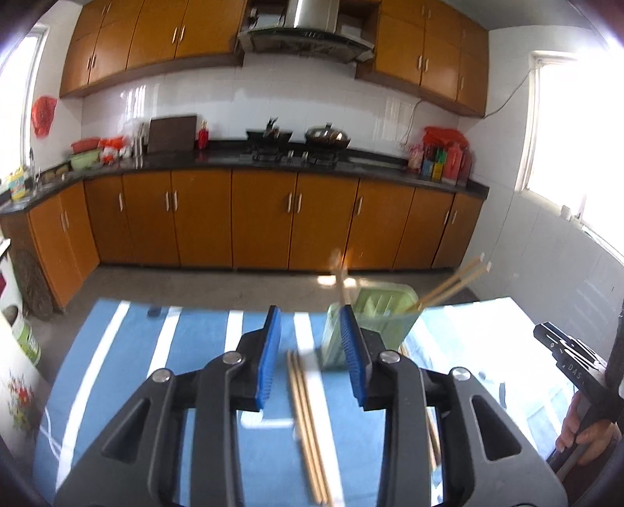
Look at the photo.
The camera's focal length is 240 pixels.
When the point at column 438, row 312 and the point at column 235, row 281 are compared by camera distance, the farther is the point at column 235, row 281.
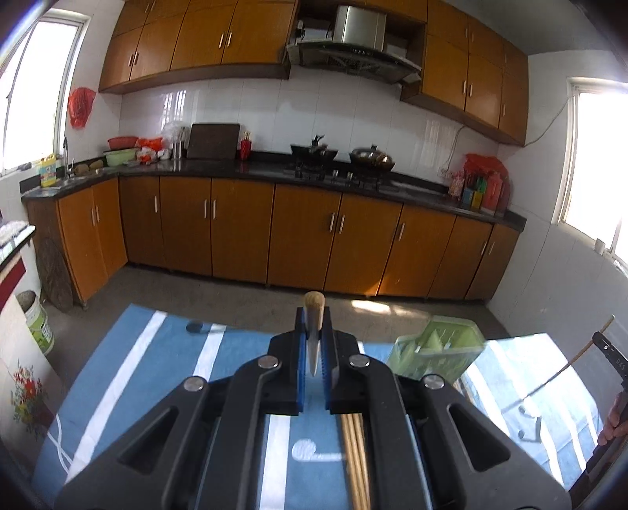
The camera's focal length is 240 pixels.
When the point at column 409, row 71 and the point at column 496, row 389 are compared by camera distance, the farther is the point at column 409, row 71.
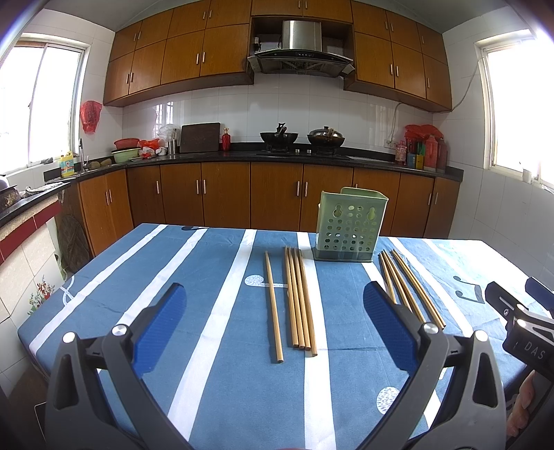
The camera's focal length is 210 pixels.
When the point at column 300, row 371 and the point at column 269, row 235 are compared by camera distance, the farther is the point at column 269, row 235.
